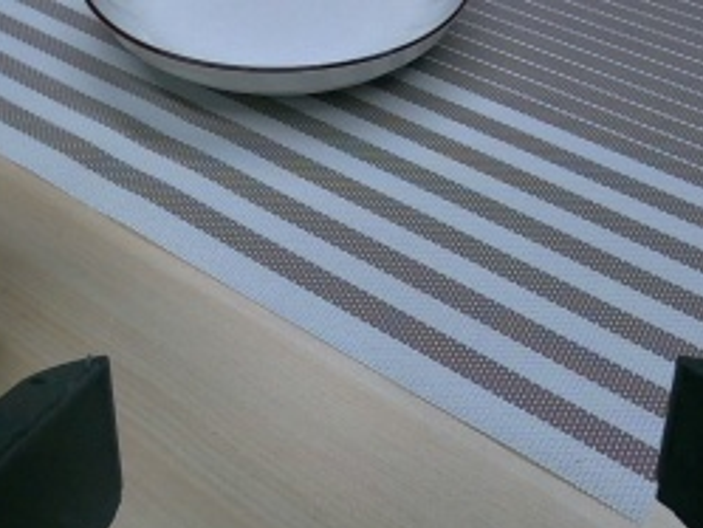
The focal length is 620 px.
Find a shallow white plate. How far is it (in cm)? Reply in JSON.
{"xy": [266, 46], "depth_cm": 28.7}
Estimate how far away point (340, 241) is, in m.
0.232
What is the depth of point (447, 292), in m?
0.221
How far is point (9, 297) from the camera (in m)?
0.215
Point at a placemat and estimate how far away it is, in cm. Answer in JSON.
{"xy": [484, 213], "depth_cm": 24.3}
